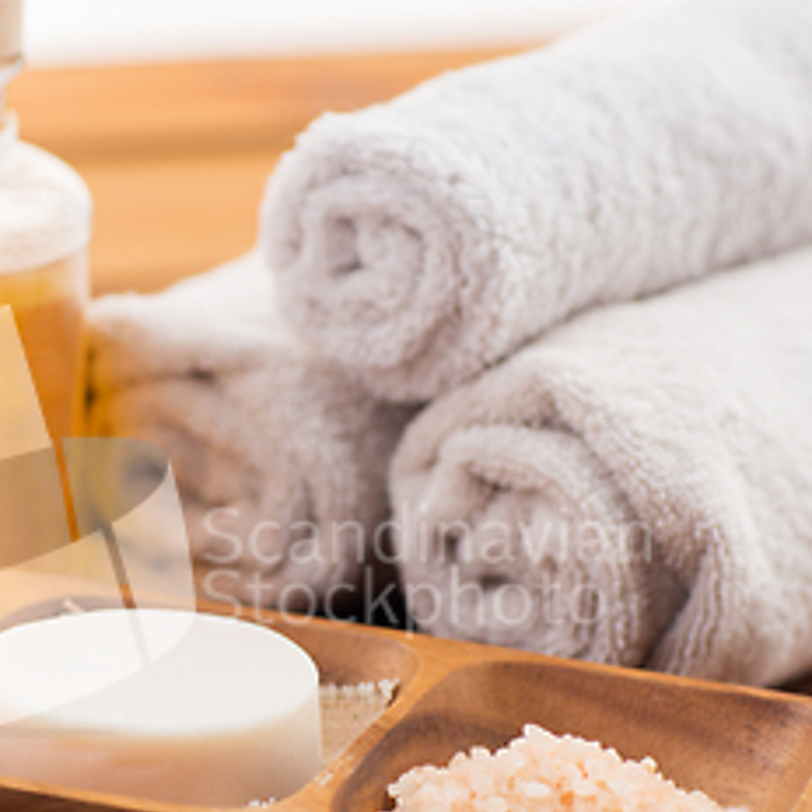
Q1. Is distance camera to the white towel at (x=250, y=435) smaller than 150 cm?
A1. Yep

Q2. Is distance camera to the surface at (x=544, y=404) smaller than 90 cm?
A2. Yep

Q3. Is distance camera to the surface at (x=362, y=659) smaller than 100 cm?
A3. Yep

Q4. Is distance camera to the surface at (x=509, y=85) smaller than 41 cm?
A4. Nope

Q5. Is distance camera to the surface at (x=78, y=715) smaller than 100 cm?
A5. Yep

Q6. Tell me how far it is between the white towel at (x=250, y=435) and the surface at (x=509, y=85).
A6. 10.7 cm

